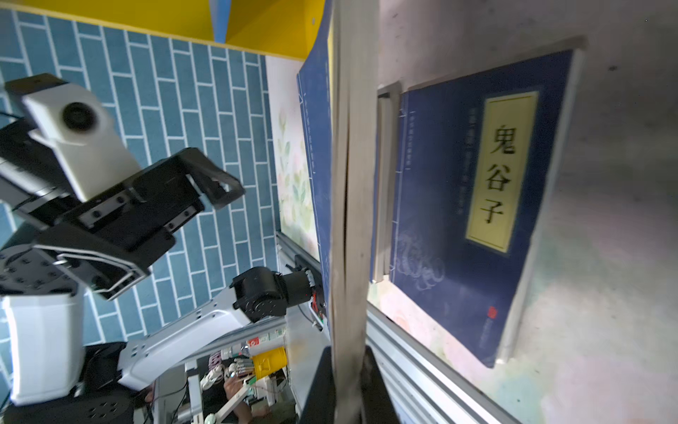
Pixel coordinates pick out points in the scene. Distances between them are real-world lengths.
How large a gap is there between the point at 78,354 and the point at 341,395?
40.9cm

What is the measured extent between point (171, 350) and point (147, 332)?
15.47 inches

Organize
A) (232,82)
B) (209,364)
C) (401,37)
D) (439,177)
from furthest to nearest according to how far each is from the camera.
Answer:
1. (209,364)
2. (232,82)
3. (401,37)
4. (439,177)

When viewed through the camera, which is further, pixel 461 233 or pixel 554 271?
pixel 461 233

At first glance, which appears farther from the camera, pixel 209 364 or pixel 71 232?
pixel 209 364

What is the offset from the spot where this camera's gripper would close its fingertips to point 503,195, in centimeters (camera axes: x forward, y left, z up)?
(5.8, -10.2, 6.6)

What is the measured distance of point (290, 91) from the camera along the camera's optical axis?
1.643 feet

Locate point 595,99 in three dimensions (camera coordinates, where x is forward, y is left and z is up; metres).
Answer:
(0.119, -0.125, 0.057)

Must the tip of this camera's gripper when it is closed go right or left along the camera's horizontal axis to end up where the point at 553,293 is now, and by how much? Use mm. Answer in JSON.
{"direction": "right", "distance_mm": 128}

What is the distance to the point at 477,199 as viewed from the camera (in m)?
0.167

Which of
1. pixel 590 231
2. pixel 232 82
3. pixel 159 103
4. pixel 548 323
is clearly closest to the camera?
pixel 590 231

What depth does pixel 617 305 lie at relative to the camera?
12.2cm

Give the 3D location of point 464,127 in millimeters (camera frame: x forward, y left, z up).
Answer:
(168, -85, 62)

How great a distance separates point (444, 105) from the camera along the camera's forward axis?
181mm

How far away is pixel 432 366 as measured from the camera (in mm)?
245

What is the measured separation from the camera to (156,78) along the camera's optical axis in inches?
22.33

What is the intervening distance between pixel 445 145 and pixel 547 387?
0.547 ft

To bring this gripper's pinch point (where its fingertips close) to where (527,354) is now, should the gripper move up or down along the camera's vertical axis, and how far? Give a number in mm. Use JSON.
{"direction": "down", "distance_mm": 35}

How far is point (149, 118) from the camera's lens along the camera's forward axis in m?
0.572

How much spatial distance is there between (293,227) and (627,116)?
0.558 metres

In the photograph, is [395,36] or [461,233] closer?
[461,233]

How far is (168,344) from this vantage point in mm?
364

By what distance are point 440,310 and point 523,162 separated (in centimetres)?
12.5

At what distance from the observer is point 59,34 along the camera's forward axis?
1.590 feet

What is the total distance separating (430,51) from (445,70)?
24mm

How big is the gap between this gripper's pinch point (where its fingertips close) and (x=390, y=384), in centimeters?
27.2

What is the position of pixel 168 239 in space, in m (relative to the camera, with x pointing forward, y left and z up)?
(0.228, 0.168, -0.016)
